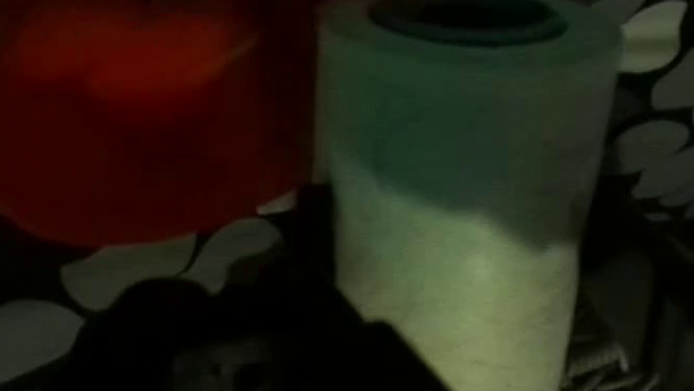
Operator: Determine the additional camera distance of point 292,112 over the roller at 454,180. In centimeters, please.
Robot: Around 9 cm deeper.
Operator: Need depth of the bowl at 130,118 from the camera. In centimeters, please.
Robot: 22 cm.
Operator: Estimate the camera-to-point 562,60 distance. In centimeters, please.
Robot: 13 cm from the camera.
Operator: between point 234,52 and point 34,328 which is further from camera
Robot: It would be point 34,328.
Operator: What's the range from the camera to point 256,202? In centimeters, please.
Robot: Point 256,202 sits about 22 cm away.
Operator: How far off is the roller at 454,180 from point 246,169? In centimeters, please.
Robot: ~10 cm
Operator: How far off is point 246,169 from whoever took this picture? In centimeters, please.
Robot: The depth is 22 cm.
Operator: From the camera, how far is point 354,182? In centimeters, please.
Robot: About 15 cm from the camera.
